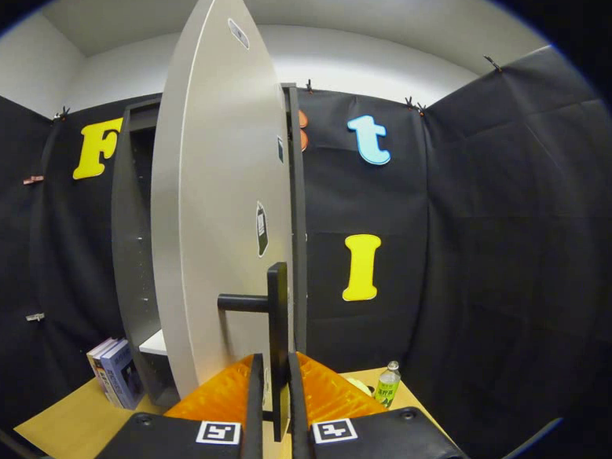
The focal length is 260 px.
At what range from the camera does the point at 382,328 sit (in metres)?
0.922

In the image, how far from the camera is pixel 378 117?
0.934 metres

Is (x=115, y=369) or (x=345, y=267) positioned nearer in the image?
(x=115, y=369)

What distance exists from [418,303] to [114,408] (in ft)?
3.916

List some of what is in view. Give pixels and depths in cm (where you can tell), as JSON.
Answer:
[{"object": "vertical black bar handle", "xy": [277, 345]}, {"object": "shoe cabinet door", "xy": [222, 212]}, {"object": "light wooden table", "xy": [80, 425]}, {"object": "green label", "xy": [387, 383], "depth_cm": 52.5}, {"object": "pale shelf", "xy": [157, 343], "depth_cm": 44.4}]

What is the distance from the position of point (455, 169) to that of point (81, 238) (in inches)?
56.38

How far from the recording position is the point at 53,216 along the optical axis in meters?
0.656

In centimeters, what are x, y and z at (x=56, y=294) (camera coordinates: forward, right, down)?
(61.8, -96.7, 27.5)

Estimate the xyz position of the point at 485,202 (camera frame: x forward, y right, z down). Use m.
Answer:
(0.704, 0.605, -0.114)

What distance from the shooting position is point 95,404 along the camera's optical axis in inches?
15.74

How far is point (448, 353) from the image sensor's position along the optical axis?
2.524ft

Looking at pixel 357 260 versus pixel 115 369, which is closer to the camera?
pixel 115 369

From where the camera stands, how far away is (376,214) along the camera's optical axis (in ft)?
3.034

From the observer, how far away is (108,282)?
0.705 metres

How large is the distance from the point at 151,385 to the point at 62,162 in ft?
3.458

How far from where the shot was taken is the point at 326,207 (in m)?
0.887

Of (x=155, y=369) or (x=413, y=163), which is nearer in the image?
(x=155, y=369)

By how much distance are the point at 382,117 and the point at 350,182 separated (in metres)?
0.376
